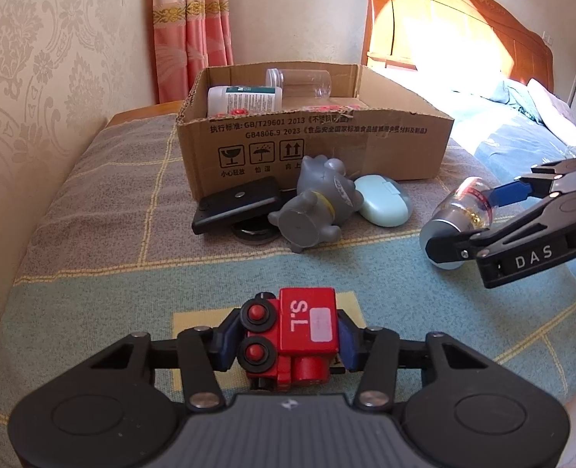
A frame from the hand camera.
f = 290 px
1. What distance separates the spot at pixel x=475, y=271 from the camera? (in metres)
0.201 m
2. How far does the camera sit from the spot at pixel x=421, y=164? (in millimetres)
263 mm
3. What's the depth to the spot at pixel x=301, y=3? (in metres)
1.074 m
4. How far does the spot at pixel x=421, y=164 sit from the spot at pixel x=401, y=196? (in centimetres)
6.6 cm
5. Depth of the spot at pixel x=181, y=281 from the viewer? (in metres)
0.189 m
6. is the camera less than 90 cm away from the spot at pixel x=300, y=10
No
